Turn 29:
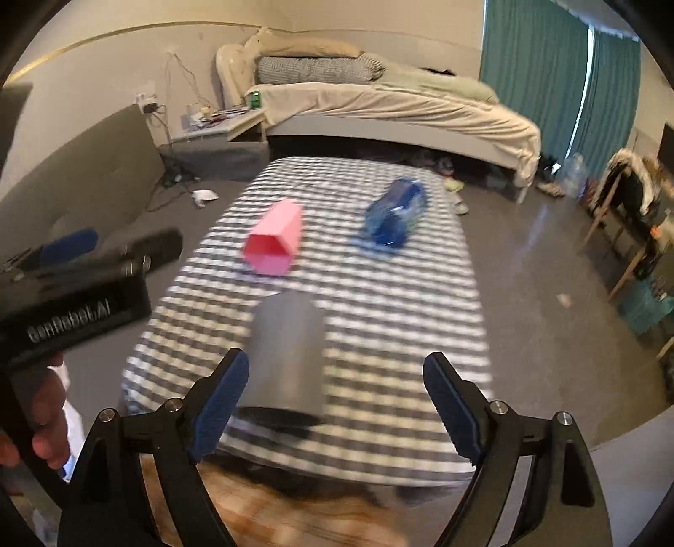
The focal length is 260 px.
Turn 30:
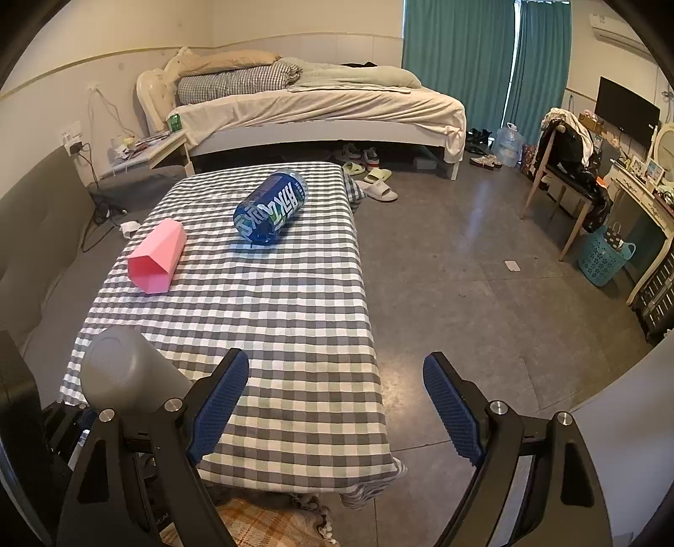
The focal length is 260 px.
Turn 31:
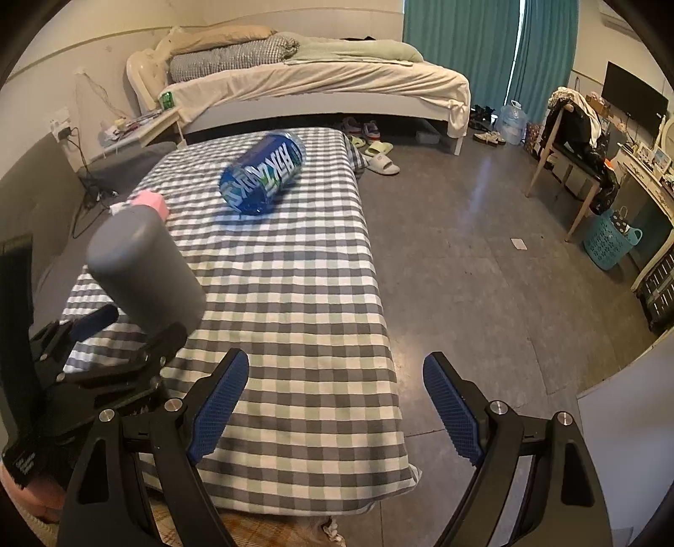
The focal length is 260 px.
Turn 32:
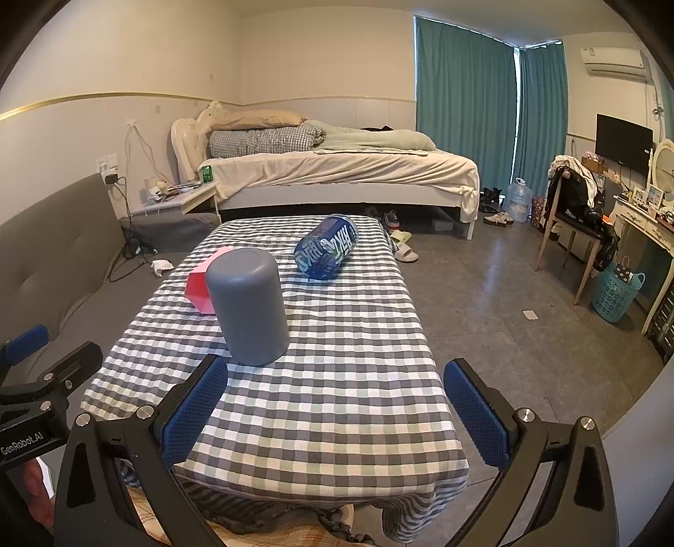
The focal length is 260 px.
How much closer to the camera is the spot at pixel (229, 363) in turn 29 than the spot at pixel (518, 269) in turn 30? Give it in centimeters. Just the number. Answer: 95.4
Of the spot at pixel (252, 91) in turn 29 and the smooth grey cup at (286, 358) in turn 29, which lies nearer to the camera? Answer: smooth grey cup at (286, 358) in turn 29
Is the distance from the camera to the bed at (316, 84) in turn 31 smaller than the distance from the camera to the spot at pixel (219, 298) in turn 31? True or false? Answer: False
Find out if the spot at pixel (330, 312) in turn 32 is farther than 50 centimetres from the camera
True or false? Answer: False
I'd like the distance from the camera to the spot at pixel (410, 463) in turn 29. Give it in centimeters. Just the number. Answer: 17.5
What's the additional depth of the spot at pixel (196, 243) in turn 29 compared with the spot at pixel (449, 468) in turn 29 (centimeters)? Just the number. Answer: 50.3
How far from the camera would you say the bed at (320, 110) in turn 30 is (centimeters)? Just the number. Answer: 129.5
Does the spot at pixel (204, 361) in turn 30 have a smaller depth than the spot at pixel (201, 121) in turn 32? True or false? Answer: True
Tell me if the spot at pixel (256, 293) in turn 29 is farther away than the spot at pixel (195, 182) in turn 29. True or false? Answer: False
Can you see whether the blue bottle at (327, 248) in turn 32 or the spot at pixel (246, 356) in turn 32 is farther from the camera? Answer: blue bottle at (327, 248) in turn 32
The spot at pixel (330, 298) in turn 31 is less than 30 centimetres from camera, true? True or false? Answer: True
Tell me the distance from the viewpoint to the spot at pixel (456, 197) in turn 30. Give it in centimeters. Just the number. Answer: 149.0
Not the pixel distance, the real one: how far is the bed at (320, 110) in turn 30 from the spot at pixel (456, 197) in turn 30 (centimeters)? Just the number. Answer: 100.9
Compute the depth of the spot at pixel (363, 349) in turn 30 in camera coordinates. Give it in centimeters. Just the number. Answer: 23.8
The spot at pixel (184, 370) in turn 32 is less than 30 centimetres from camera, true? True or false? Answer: True
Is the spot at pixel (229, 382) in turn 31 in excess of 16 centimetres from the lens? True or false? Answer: False
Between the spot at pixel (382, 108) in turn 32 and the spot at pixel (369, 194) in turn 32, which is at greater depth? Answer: spot at pixel (382, 108) in turn 32
